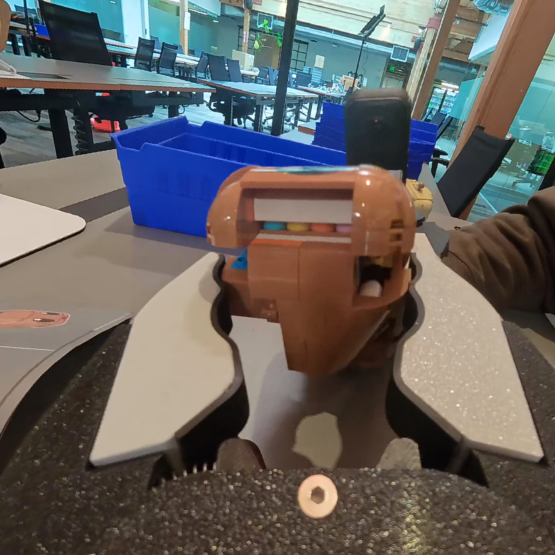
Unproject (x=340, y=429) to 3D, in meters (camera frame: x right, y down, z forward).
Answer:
(0.045, 0.103, 0.216)

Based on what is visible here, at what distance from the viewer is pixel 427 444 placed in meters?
0.065

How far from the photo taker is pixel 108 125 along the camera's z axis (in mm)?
3450

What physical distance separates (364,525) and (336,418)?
0.625 feet

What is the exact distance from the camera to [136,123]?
3823 mm

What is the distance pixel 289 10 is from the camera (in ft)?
4.415

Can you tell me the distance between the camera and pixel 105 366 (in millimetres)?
83

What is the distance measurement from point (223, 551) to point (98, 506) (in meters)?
0.024

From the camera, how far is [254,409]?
0.732 feet

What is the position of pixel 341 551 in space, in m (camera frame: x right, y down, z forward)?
(0.009, 0.037, 0.043)

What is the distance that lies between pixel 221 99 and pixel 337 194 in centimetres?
481.3

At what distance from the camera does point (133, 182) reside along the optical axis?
0.386 meters

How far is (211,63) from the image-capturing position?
4.306m

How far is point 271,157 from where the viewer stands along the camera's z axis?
52.9cm

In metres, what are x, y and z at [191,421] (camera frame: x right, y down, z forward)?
(-0.016, 0.029, 0.068)

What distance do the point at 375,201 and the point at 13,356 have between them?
0.632 feet
